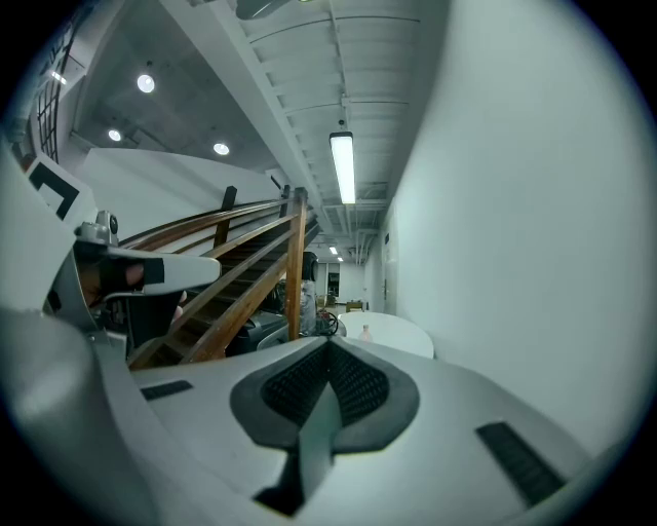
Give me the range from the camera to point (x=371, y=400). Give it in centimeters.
About 6.4 cm.
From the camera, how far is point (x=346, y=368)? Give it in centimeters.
About 8.3 cm.
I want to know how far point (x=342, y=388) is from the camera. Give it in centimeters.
About 8.3 cm.
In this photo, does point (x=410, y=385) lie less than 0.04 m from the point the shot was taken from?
No.
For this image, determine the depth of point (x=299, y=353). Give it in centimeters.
About 7.9 cm.
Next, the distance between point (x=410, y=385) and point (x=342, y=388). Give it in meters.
About 0.050 m.
